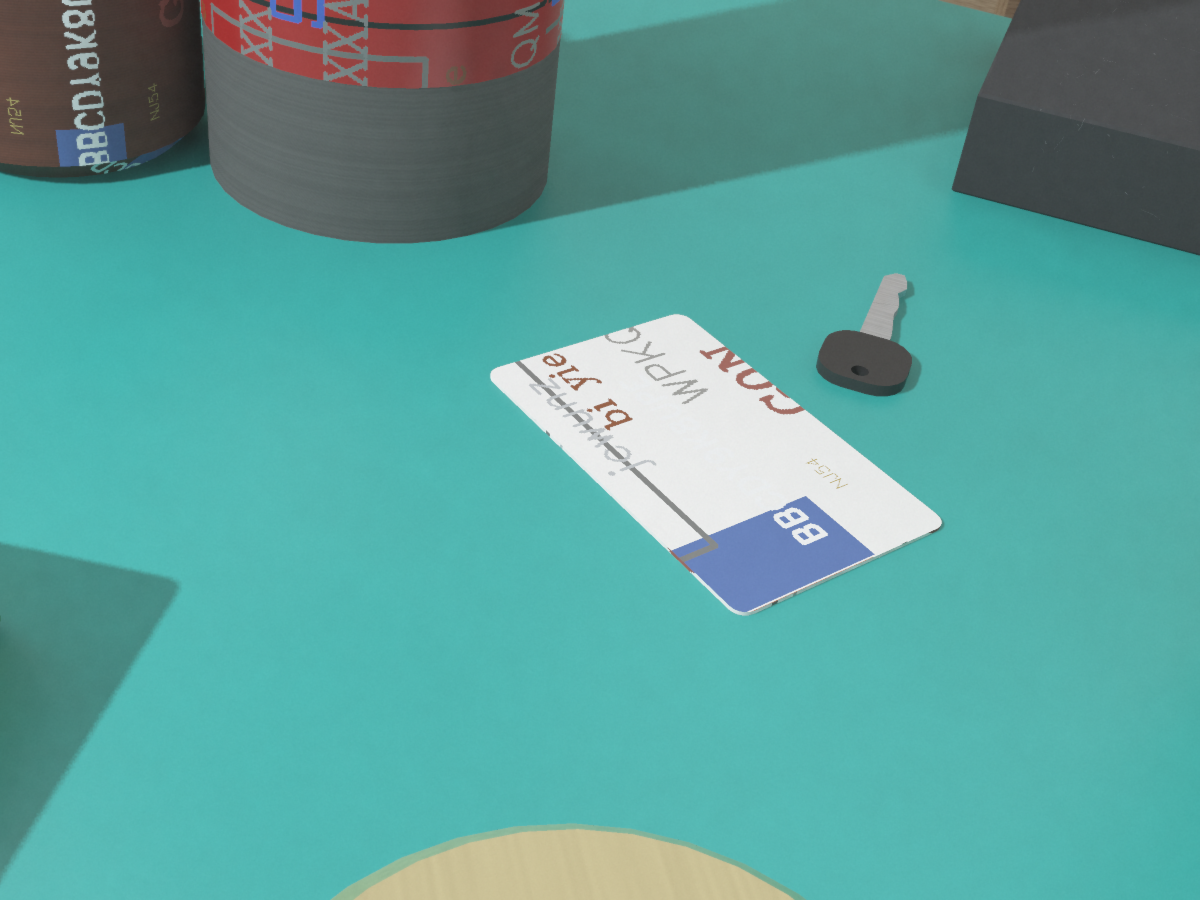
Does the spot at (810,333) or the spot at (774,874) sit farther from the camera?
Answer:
The spot at (810,333), by depth.
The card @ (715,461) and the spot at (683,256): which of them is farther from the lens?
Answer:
The spot at (683,256), it's more distant.
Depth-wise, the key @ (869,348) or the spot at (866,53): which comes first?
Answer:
Going with the key @ (869,348).
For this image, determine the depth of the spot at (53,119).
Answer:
Estimated at 34.9 cm.
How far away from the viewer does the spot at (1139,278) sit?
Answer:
Around 38.3 cm.
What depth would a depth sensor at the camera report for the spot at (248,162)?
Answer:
Roughly 35.3 cm.
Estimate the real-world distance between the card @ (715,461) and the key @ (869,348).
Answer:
Close to 5.9 cm.
